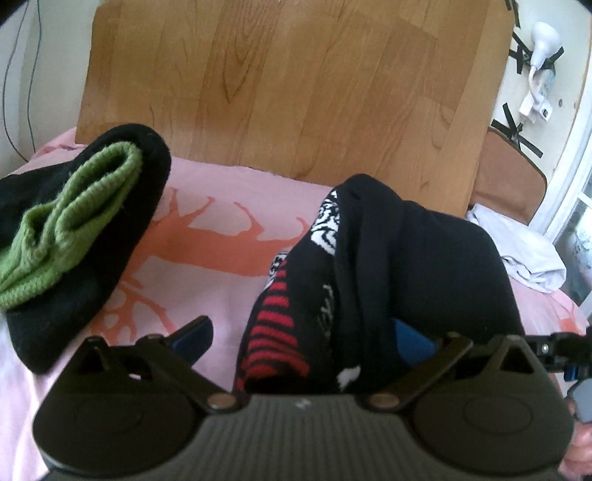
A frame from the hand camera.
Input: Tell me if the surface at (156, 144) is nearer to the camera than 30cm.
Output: Yes.
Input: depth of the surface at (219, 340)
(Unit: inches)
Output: 6.3in or so.
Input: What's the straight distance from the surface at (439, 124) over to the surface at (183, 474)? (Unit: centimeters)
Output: It's about 54.5cm.
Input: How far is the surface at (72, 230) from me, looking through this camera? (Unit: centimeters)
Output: Maybe 9.2cm.
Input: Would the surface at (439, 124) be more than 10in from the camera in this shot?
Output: Yes.
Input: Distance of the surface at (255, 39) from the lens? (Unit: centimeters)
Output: It's 32.6cm away.
